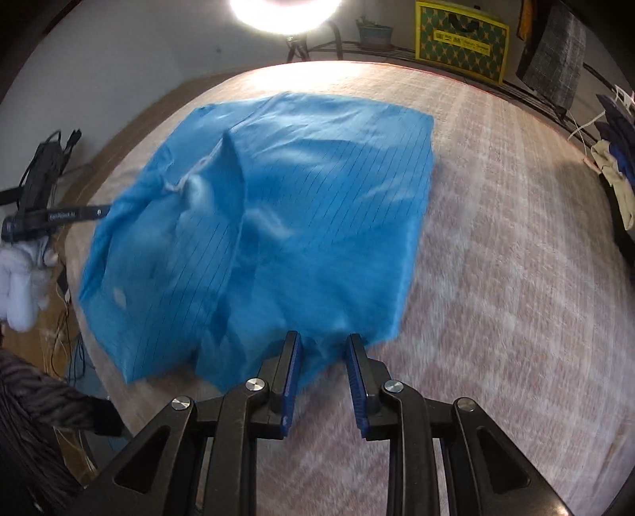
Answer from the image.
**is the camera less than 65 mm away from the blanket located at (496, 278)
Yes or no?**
No

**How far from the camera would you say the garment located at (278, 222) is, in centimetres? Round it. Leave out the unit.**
14

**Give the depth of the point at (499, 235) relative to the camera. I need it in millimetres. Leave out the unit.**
143

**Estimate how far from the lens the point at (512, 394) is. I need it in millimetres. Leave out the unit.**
96

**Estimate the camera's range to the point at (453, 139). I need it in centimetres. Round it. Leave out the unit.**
20

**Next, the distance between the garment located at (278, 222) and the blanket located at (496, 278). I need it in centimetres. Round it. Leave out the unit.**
14

